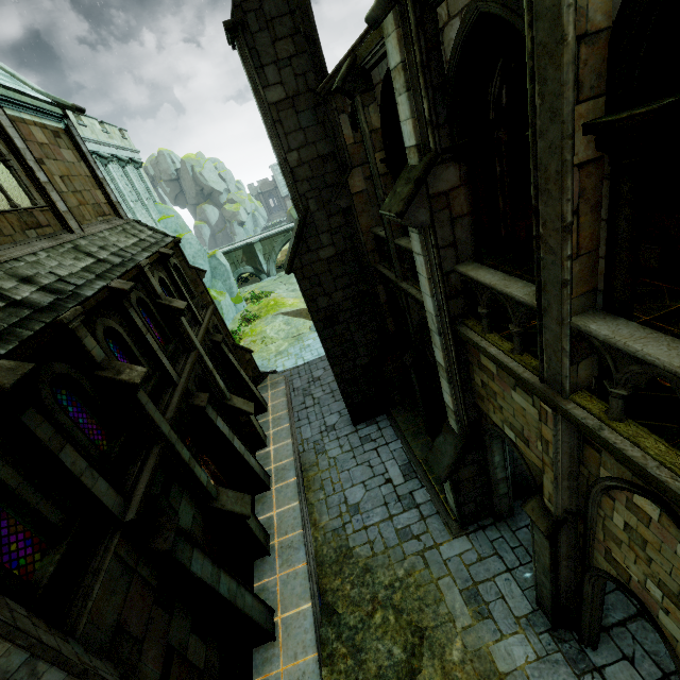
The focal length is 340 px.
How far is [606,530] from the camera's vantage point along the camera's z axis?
5020 millimetres

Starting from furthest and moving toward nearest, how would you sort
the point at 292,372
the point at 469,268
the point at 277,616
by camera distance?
the point at 292,372, the point at 277,616, the point at 469,268

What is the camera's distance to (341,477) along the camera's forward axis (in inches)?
515

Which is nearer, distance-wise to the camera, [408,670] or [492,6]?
[492,6]

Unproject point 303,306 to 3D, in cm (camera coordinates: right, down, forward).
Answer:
(-319, -291, 2955)

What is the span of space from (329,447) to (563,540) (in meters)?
9.71

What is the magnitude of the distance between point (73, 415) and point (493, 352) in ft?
38.6

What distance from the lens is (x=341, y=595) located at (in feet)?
31.6

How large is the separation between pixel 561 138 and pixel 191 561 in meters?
9.57

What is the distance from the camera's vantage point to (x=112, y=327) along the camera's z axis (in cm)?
878

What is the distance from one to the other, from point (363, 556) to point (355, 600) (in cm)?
118

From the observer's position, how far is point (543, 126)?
336 centimetres

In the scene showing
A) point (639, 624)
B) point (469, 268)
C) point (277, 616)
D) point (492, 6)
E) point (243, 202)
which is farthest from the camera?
point (243, 202)

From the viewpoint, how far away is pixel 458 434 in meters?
8.69

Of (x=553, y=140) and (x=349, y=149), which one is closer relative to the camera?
(x=553, y=140)

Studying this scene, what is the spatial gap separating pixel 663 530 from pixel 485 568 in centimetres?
648

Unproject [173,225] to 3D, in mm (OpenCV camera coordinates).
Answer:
(-13526, -9291, 27656)

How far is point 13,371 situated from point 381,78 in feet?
28.3

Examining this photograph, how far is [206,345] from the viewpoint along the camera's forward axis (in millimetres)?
14516

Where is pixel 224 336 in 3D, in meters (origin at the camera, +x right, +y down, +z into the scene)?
(-6.11, -0.20, 18.03)

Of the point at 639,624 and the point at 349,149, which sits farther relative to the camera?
the point at 349,149

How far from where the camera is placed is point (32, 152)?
393 inches

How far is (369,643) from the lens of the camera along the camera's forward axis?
843 cm
